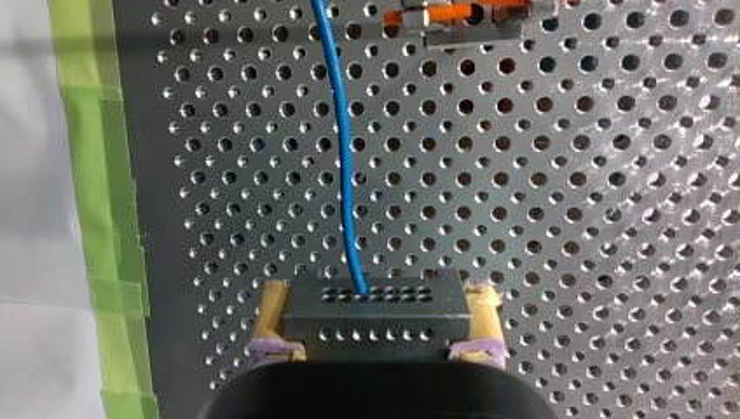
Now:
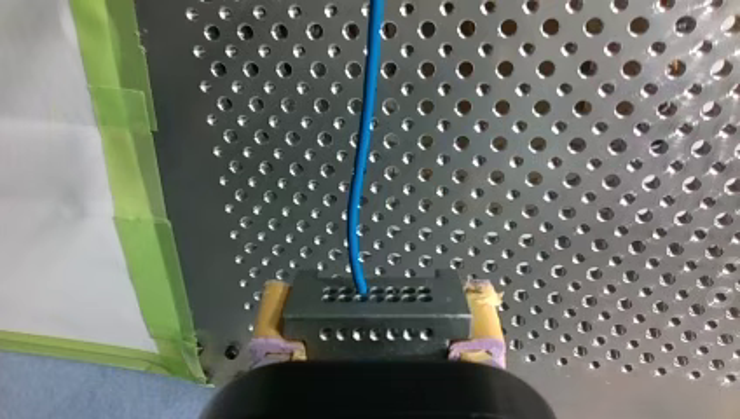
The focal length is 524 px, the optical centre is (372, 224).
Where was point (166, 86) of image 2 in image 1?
[162, 279]
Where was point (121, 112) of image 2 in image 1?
[117, 300]
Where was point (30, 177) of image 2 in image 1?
[23, 353]
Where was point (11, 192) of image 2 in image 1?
[2, 366]
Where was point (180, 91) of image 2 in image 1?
[175, 284]
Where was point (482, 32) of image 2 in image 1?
[442, 247]
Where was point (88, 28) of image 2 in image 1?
[94, 231]
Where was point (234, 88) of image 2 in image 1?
[225, 282]
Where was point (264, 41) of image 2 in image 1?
[254, 246]
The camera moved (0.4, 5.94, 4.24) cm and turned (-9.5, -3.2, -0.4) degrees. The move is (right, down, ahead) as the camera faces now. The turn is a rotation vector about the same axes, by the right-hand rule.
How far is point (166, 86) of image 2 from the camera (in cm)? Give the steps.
Match in image 1: (162, 279)
Lens distortion: small
Corrected for the turn = (162, 279) rotated by (9.5, 3.2, 0.4) degrees = (196, 190)
Parallax in y = 190 - 86 = 104 px
Pixels from centre = 190 - 224 = -34 px
Depth = (focal length * move down - pixels from centre * move ahead) / parallax = (524 * 5.94 - (-34) * 4.24) / 104 = (3112.56 - (-144.16)) / 104 = 3256.72 / 104 = 31.3 cm
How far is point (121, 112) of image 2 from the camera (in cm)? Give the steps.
Match in image 1: (117, 300)
Lens distortion: small
Corrected for the turn = (117, 300) rotated by (9.5, 3.2, 0.4) degrees = (154, 210)
Parallax in y = 210 - 112 = 98 px
Pixels from centre = 210 - 224 = -14 px
Depth = (focal length * move down - pixels from centre * move ahead) / parallax = (524 * 5.94 - (-14) * 4.24) / 98 = (3112.56 - (-59.36)) / 98 = 3171.92 / 98 = 32.4 cm
